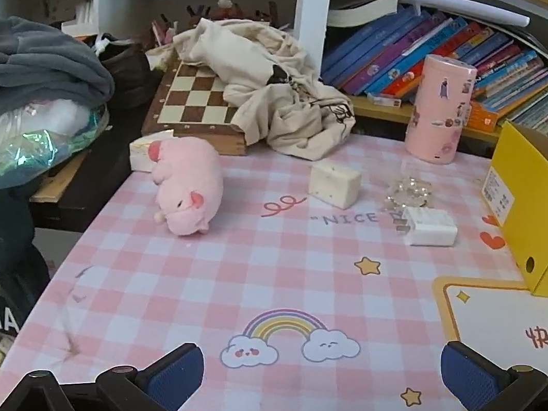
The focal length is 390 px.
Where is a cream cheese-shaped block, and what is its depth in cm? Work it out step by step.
Location: (335, 184)
Edges: (310, 174), (359, 193)
Span in the image = sqrt((359 - 310)^2 + (193 - 174)^2) = 53 px
Physical span: about 6.0 cm
Depth = focal length * physical span / span in the image = 390 * 6.0 / 53 = 44.2 cm
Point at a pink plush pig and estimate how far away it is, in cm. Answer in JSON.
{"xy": [186, 192], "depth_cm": 34.1}
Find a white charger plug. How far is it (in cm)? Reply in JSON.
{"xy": [428, 228], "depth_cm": 39.5}
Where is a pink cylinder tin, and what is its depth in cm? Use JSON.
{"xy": [441, 109], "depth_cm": 52.7}
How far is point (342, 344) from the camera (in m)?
0.30
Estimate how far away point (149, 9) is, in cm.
71.0
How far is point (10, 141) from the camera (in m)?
0.28
